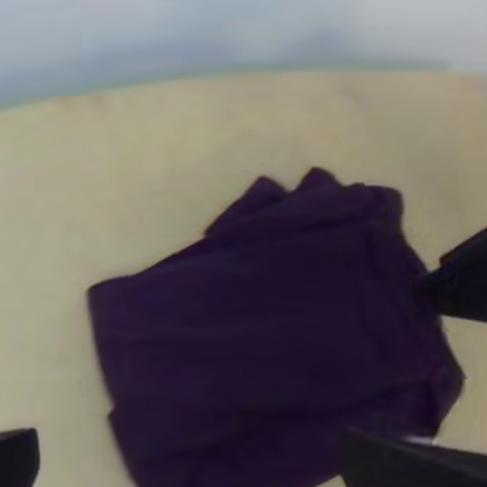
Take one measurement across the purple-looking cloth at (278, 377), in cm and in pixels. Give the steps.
Physical span ≈ 22.8 cm
Edge pixels: (222, 215), (316, 484)
Apparent span = √((316 - 222)² + (484 - 215)²) = 285 px
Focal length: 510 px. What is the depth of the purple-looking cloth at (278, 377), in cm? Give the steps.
Distance = focal length · physical span / apparent span = 510 · 22.8 / 285 = 40.8 cm
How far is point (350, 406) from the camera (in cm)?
37.3
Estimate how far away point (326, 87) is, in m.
0.535
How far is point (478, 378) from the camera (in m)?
0.423
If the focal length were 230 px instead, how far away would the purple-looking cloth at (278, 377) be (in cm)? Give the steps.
Distance = focal length · physical span / apparent span = 230 · 22.8 / 285 = 18.4 cm
